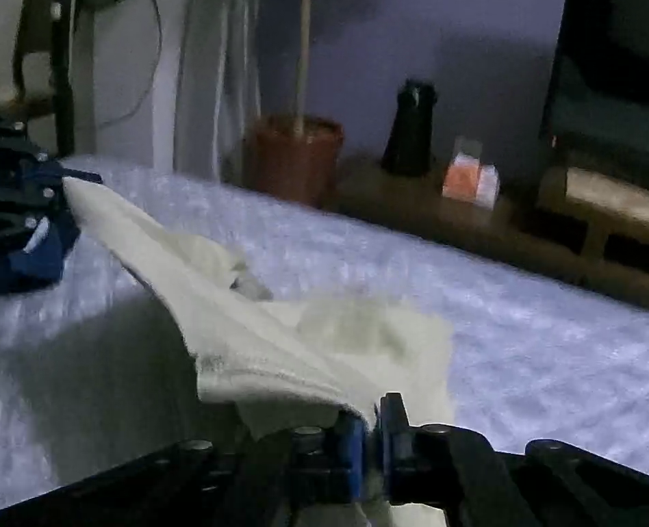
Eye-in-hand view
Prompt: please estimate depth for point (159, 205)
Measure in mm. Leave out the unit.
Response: 684

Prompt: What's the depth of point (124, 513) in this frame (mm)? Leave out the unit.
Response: 63

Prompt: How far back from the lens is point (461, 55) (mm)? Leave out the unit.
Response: 1309

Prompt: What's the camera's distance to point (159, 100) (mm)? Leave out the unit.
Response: 1269

